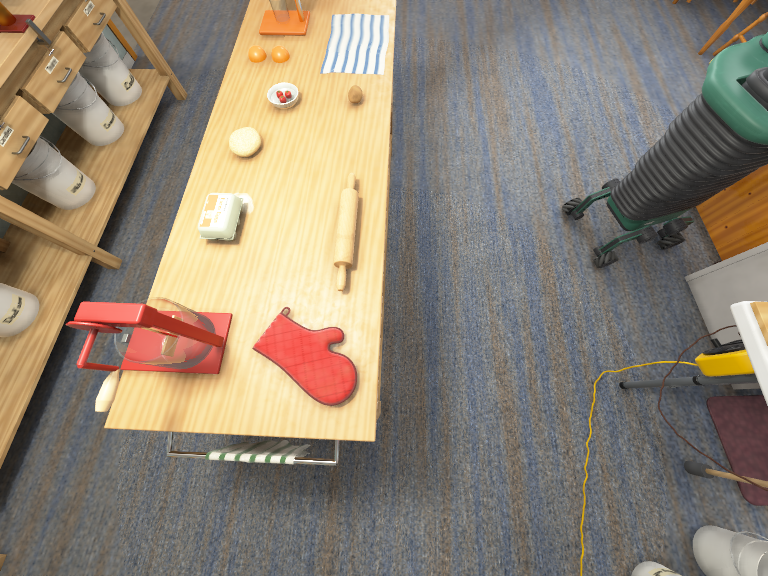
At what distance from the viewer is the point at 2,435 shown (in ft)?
4.593

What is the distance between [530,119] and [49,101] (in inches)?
117.75

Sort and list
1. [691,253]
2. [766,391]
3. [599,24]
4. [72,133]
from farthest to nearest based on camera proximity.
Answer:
[599,24] → [72,133] → [691,253] → [766,391]

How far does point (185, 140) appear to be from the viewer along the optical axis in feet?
7.571

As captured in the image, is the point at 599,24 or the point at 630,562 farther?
the point at 599,24

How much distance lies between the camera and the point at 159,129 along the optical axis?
7.719ft

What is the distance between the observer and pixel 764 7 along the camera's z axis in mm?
2798

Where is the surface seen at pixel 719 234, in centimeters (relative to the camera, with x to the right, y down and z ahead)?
(206.2, -32.9, 182.5)

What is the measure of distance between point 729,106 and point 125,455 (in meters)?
3.041

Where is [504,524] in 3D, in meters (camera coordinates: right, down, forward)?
(0.574, 1.126, 1.414)

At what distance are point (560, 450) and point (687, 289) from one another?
129.5 centimetres

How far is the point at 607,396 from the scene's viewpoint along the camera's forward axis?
1.609 meters

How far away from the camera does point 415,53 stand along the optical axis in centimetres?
263.5

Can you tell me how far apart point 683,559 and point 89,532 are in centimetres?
278.6

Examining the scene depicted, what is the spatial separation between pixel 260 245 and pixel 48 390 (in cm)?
179.3

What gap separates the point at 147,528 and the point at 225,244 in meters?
1.519

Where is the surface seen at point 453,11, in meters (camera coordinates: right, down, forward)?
(0.666, -2.649, 2.844)

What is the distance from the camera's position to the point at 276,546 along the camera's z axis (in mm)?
1396

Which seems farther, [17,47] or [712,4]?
[712,4]

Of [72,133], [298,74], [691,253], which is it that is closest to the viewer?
[298,74]

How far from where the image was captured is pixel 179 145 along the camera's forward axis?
2.290 m

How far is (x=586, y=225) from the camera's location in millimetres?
1988

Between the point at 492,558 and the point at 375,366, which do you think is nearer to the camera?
the point at 375,366
